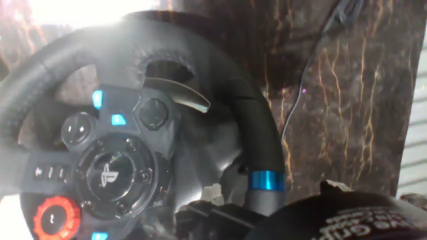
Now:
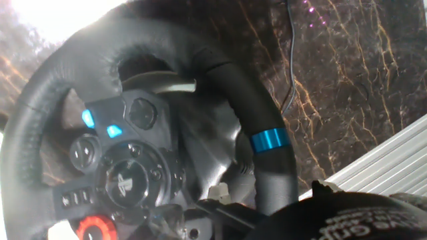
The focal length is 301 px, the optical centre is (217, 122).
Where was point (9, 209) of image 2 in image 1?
out of view
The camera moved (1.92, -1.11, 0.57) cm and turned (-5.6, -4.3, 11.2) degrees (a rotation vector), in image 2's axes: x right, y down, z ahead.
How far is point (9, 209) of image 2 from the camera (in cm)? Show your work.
In image 1: out of view, so can't triangulate
Depth ≈ 27.1 cm
